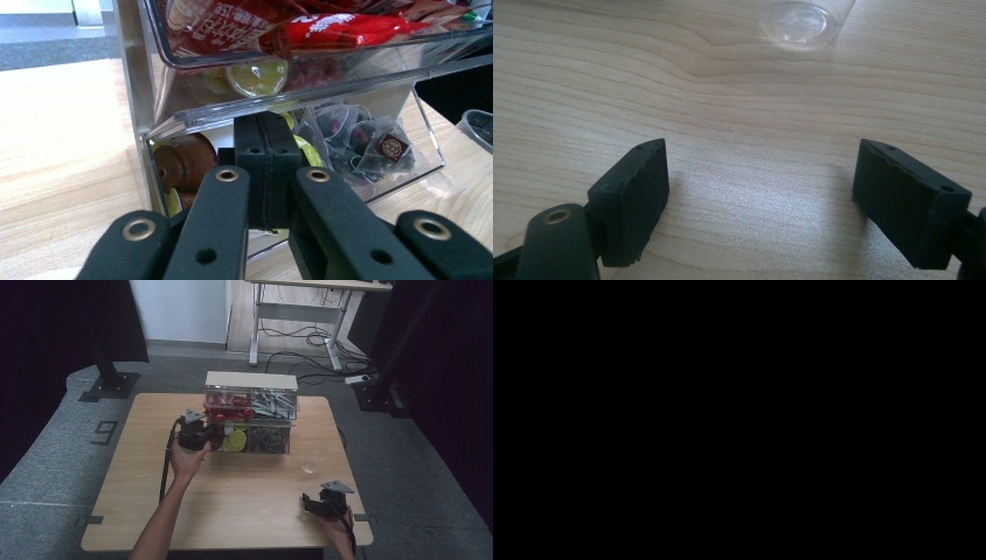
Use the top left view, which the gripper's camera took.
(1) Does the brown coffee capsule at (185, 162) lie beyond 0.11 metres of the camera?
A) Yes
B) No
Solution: A) Yes
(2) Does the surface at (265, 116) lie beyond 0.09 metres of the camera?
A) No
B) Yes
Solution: B) Yes
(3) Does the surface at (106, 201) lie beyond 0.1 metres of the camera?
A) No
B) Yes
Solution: B) Yes
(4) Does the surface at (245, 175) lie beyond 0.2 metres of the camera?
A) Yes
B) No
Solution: B) No
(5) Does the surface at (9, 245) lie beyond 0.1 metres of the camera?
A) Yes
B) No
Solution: A) Yes
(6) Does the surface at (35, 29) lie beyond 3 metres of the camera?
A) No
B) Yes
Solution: A) No
